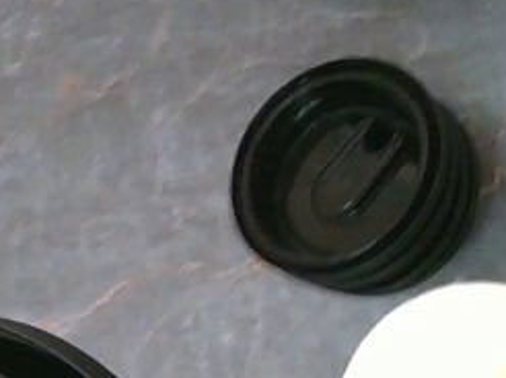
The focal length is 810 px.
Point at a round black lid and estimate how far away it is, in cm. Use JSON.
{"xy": [356, 169], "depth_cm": 32.0}
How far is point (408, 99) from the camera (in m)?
0.296
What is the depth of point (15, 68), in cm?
52.3
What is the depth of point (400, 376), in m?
0.256
